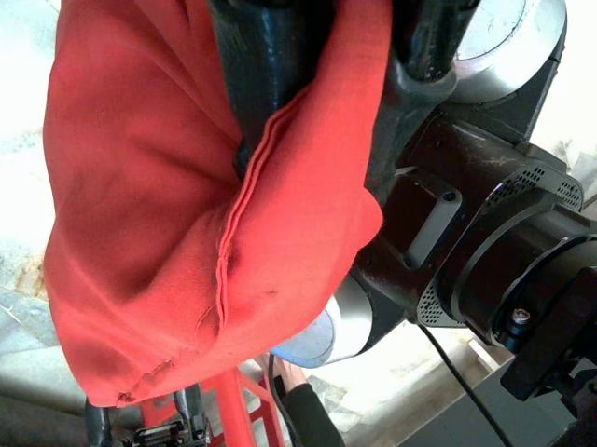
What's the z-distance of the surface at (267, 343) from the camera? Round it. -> 8cm
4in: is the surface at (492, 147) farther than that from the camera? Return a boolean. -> True
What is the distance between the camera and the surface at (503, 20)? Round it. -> 19cm
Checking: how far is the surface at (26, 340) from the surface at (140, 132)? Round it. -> 108cm
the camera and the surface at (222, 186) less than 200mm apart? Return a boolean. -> True
